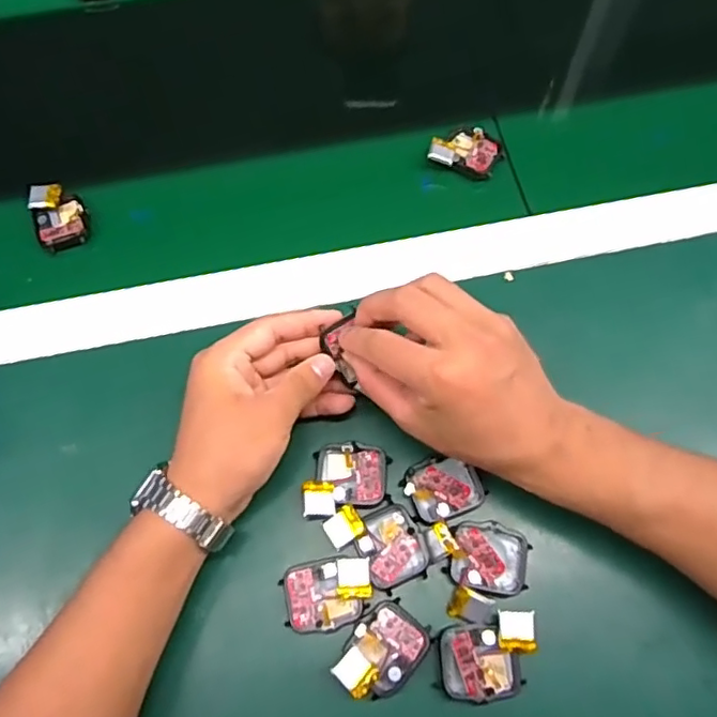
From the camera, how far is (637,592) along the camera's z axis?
1.209 ft

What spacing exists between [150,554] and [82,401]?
0.134m

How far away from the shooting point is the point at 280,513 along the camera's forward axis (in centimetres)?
37.3

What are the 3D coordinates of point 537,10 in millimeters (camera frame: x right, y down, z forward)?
(285, -553, 985)

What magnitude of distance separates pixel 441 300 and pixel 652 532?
0.538 ft

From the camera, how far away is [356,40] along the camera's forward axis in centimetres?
98.7

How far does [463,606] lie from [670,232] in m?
0.304

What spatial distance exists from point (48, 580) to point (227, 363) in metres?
0.176

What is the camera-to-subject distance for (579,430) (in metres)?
0.334

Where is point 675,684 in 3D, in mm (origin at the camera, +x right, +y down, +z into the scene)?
(179, 184, 351)

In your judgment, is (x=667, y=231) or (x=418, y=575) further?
(x=667, y=231)

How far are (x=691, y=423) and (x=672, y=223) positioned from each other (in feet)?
0.487

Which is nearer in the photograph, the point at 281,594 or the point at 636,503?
the point at 636,503

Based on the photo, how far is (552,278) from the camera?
44.3 centimetres

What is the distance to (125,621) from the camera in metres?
0.308

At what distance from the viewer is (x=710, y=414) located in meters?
0.417

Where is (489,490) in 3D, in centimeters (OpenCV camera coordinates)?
(8.2, 8.3, 38.8)

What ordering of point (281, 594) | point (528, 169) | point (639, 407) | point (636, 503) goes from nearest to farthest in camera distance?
1. point (636, 503)
2. point (281, 594)
3. point (639, 407)
4. point (528, 169)

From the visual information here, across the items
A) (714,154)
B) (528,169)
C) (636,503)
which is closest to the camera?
(636,503)

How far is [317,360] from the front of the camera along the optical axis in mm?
370

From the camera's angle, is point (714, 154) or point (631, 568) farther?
point (714, 154)

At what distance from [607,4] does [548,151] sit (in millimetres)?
214

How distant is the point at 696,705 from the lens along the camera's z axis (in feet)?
1.137
